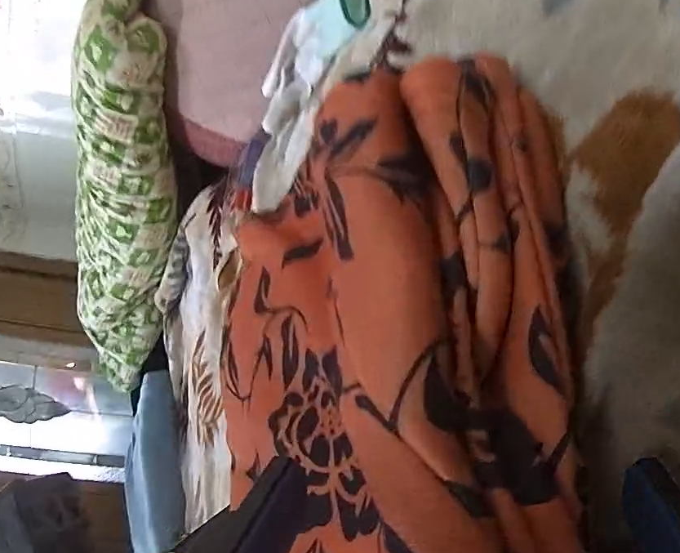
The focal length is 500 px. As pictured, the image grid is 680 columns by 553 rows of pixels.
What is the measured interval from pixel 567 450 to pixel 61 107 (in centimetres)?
112.1

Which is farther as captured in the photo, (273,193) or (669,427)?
(273,193)

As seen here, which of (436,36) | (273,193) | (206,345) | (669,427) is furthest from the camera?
(206,345)

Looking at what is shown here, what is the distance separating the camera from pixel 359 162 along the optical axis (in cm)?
13.9

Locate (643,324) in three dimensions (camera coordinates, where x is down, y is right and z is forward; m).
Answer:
(0.011, 0.075, 0.108)

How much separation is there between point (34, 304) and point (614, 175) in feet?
4.837

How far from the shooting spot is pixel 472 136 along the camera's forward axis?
5.19 inches

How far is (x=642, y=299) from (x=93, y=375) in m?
1.406

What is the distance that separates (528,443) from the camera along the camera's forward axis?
103 mm

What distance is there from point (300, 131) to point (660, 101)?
331 millimetres

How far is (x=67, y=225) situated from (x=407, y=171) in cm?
144.0

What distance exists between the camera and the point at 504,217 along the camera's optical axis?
125 mm

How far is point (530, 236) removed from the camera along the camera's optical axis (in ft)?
0.410

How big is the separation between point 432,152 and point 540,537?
0.338 feet

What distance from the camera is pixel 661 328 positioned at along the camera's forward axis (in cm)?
10.3

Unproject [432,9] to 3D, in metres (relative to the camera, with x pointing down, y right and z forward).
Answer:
(-0.140, 0.040, 0.233)

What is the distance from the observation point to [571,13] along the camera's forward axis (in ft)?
0.491

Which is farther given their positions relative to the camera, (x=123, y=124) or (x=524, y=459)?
(x=123, y=124)

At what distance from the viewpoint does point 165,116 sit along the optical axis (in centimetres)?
54.9

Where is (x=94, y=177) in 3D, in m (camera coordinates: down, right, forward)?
(-0.121, -0.300, 0.543)

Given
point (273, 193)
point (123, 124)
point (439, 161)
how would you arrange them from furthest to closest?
point (123, 124), point (273, 193), point (439, 161)

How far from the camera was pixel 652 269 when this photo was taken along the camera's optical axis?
0.350 ft
